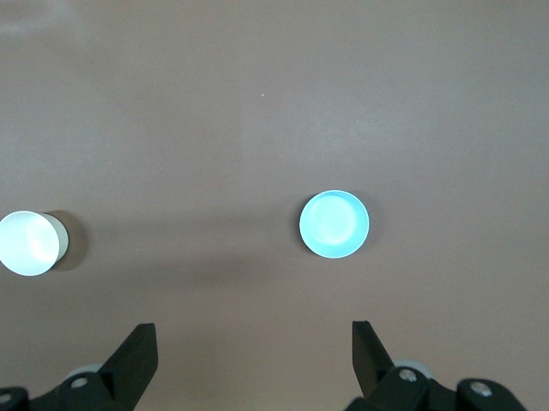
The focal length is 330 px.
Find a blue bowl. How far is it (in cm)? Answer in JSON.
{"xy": [334, 222], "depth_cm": 61.1}
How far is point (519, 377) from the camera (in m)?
0.637
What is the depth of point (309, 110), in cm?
59.2
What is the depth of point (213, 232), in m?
0.624
